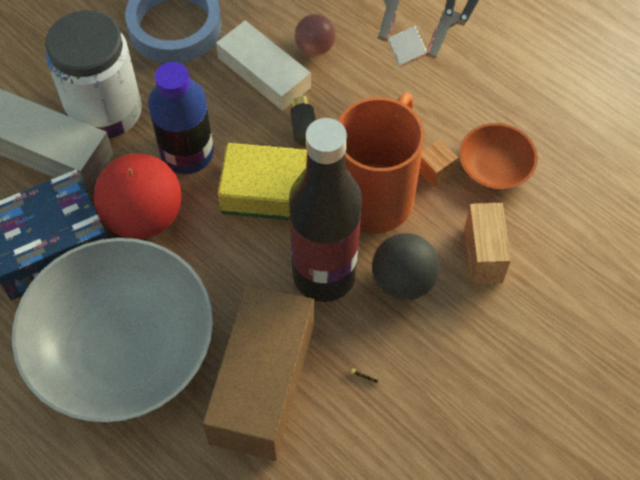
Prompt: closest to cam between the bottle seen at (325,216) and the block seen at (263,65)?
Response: bottle

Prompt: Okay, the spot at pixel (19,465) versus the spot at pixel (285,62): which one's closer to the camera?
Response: spot at pixel (19,465)

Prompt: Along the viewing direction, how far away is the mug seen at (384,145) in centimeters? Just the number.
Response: 100.5

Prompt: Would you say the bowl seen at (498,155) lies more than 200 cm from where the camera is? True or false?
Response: False

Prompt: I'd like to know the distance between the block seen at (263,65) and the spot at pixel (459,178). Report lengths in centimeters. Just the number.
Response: 22.9

